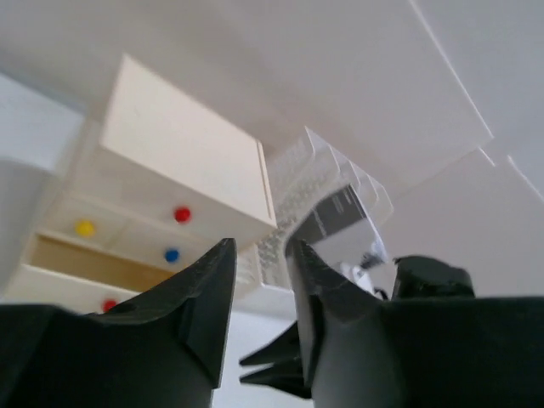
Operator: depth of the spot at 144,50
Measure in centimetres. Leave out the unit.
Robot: 57.4
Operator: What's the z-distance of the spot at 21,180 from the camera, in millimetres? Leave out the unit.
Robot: 469
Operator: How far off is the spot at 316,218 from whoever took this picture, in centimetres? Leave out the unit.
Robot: 72.5
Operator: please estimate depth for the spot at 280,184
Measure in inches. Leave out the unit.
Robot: 25.6
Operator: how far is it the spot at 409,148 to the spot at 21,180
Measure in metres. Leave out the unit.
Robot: 0.823
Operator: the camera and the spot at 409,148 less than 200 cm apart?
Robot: yep
